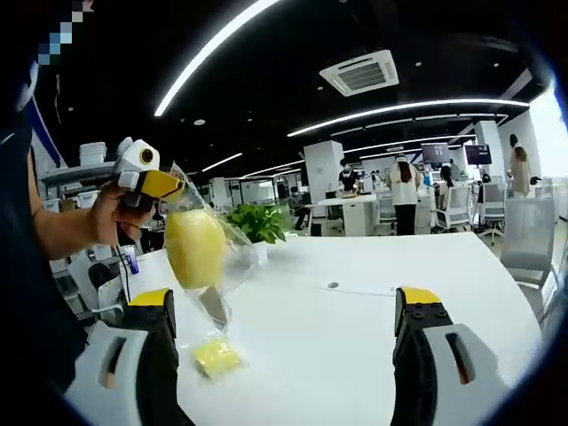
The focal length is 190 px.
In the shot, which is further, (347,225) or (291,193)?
(291,193)

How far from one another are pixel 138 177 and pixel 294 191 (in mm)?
5637

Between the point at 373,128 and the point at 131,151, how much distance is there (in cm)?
583.5

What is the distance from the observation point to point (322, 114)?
3528mm

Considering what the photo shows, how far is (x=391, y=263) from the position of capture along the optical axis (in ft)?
2.156

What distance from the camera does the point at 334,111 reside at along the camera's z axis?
3.416 metres

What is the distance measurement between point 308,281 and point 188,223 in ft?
2.033

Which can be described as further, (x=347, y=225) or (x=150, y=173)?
(x=347, y=225)

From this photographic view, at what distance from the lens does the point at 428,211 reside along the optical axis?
2.392 meters

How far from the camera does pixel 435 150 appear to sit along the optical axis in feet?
7.314

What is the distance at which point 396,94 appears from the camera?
2.535 metres

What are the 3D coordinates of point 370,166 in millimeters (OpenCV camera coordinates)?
(2980, -1503, 5957)

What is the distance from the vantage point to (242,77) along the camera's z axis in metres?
2.064

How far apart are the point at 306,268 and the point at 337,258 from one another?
0.528 ft

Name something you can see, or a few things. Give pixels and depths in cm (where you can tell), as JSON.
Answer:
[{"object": "clear plastic bag", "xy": [216, 258]}, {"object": "white table", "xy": [355, 311], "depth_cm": 43.9}]

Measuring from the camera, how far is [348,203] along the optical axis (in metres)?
3.193

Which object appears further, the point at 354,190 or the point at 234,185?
the point at 234,185

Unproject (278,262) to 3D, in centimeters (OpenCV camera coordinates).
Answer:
(-3.6, 26.9, 92.3)
